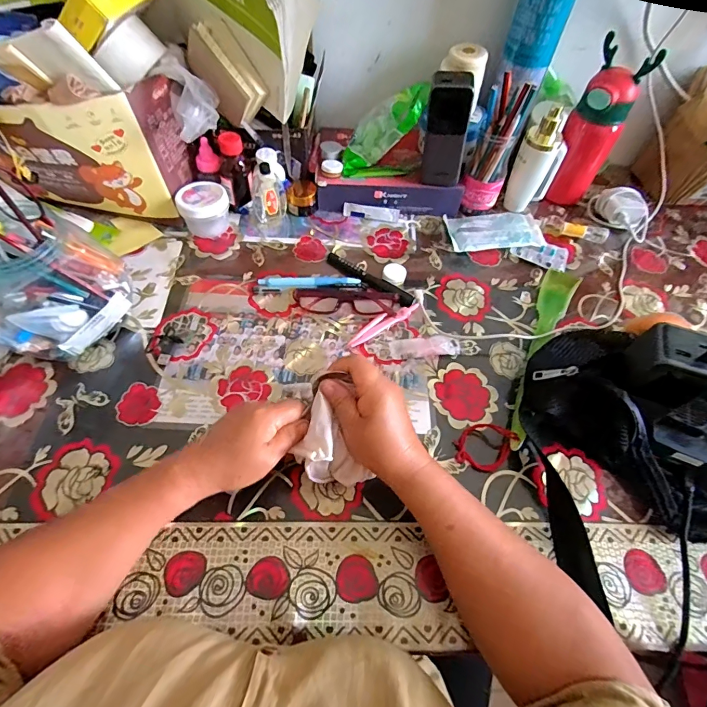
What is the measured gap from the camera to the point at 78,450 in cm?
40.8

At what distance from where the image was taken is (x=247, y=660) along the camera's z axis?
26.7 centimetres

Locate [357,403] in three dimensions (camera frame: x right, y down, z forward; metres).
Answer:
(0.004, 0.043, 0.354)

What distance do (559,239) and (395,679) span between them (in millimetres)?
584

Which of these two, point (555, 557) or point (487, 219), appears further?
point (487, 219)

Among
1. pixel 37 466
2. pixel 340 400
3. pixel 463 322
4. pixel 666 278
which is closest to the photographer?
pixel 340 400

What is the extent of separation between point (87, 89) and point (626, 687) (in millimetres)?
690

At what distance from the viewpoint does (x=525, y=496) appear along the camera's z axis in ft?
1.342

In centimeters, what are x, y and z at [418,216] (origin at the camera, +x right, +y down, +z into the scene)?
(10.0, -21.0, 62.3)

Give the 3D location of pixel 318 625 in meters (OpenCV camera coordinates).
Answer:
(-0.029, 0.227, 0.339)

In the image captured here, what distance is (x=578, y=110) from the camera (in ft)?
1.862

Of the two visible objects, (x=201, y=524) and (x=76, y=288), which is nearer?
(x=201, y=524)

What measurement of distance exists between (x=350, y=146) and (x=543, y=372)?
16.32 inches

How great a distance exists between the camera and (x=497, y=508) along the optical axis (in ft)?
1.311

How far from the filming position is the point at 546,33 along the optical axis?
1.642 feet

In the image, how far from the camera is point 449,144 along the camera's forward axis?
0.544m

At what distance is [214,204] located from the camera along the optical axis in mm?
546

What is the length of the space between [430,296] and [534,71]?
326 millimetres

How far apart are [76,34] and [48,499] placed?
458mm

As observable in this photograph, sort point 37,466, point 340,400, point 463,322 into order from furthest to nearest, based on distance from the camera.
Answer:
point 463,322, point 37,466, point 340,400

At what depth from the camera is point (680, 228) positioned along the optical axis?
24.92 inches

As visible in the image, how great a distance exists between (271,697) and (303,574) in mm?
117

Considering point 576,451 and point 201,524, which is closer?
point 201,524
